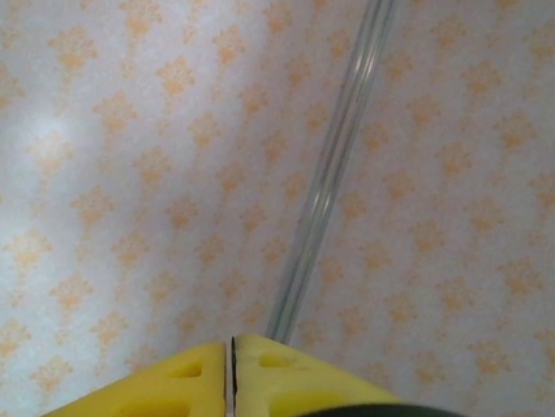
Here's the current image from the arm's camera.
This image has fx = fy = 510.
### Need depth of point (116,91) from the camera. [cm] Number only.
60.6

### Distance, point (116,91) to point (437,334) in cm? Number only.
57.5

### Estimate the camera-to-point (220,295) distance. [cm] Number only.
86.2

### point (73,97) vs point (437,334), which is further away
point (437,334)

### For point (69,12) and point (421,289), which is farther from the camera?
point (421,289)

